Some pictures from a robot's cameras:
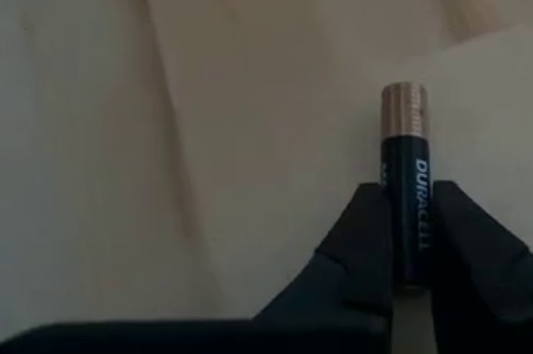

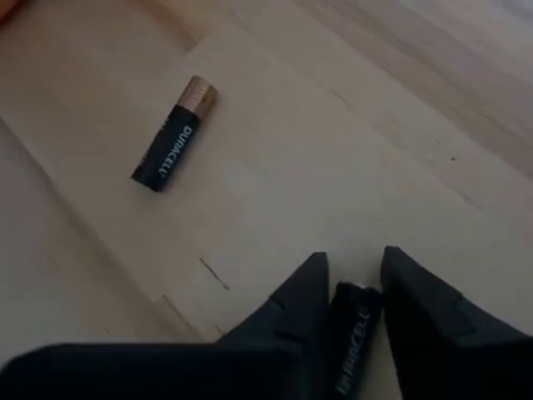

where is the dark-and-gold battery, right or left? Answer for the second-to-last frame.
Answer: Right.
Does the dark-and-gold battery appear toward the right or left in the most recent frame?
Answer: Left.
